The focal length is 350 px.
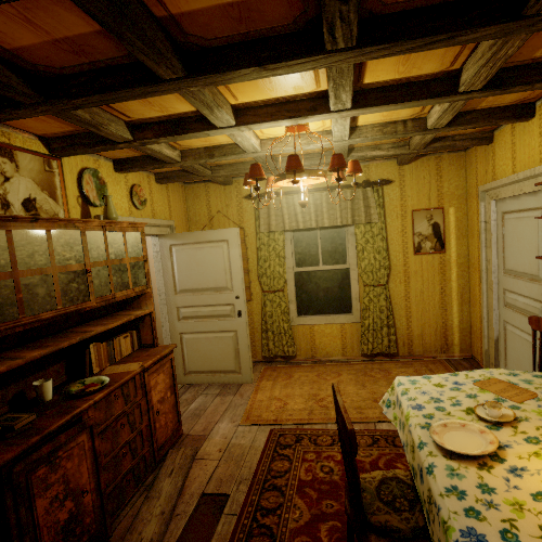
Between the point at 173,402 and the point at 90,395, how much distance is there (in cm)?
116

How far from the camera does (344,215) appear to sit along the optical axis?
4.86 metres

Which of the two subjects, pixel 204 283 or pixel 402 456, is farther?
pixel 204 283

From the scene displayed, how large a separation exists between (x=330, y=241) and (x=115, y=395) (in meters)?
3.57

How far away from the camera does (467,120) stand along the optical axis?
3067mm

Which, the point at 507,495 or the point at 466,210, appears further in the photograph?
the point at 466,210

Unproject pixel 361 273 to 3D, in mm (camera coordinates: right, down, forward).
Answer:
(1317, 44, 4979)

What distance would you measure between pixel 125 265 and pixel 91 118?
1234 millimetres

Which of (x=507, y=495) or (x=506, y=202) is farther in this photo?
(x=506, y=202)

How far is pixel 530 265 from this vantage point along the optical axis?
3278 millimetres

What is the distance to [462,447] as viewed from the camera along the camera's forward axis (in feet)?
5.24

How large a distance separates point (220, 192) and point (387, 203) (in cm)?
249

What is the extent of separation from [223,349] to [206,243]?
1447 mm

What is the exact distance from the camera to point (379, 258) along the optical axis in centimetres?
488

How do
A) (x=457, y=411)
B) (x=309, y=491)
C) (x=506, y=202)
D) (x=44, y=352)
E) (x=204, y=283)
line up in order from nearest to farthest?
(x=457, y=411), (x=44, y=352), (x=309, y=491), (x=506, y=202), (x=204, y=283)

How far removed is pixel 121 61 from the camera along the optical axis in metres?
1.86

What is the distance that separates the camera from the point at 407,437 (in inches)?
76.3

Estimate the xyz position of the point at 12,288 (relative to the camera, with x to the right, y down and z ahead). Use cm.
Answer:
(-148, 11, 204)

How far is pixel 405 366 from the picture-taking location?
15.6 feet

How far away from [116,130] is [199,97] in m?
0.87

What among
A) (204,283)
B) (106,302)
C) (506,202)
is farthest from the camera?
(204,283)

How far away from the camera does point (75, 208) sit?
10.6 ft

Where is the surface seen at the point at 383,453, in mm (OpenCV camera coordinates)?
(977, 1588, 2963)
